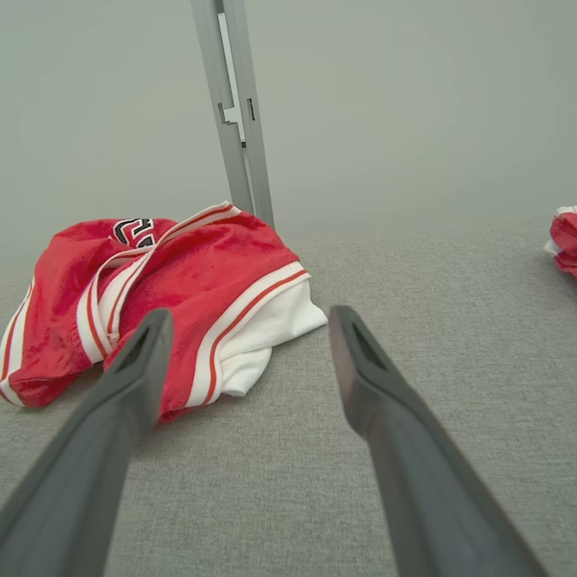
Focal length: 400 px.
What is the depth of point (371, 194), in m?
0.714
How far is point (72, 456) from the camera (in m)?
0.066
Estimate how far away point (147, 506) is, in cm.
21.3
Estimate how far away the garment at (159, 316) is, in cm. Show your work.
Physical span: about 23.4 cm
Endpoints: (1, 338), (310, 296)
Span in pixels = sqrt((310 - 1)^2 + (338 - 296)^2) = 312 px
Distance = focal length * physical span / span in pixels = 400 * 23.4 / 312 = 30.0 cm
